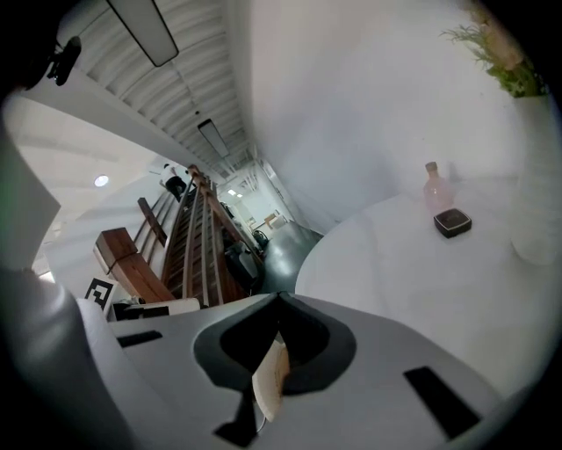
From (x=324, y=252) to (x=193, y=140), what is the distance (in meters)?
2.608

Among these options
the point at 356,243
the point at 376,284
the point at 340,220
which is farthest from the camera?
the point at 340,220

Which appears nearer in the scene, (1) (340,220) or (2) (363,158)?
(2) (363,158)

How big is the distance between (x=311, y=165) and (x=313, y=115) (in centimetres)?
46.6

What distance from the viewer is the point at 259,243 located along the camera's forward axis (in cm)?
351.8

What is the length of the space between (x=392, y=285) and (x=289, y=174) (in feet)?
5.915

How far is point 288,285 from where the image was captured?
5.367 ft

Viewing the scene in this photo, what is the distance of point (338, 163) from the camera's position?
30.27 inches

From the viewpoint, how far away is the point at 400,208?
31.3cm

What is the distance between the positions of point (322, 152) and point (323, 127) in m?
0.201

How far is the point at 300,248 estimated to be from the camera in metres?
2.348

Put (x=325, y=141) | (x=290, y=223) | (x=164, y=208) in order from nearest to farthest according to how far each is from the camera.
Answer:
1. (x=325, y=141)
2. (x=164, y=208)
3. (x=290, y=223)

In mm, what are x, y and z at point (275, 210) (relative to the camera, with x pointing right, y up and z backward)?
(-141, 545, -4361)

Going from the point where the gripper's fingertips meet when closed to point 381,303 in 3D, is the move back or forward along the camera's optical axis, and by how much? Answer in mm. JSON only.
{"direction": "forward", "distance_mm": 56}

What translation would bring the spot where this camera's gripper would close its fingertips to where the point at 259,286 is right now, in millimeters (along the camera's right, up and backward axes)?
(-281, -809, -1697)

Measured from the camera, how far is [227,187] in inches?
161.79

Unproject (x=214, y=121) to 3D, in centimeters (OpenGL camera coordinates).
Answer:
(-105.4, 171.2, -169.9)

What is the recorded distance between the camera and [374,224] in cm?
34.5

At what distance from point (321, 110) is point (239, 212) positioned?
4.052 m

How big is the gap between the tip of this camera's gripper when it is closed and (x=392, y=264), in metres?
0.245

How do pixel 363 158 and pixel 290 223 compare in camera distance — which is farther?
pixel 290 223

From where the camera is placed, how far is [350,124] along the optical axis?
1.615 ft

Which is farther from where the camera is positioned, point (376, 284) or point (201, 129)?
point (201, 129)

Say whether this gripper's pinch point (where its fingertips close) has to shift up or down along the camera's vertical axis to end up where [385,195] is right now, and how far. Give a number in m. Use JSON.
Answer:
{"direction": "up", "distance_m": 0.215}

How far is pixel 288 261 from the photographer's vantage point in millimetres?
2199

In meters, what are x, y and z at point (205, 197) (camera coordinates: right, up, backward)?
(-1.260, 0.502, -2.050)

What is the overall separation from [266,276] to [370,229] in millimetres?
2050
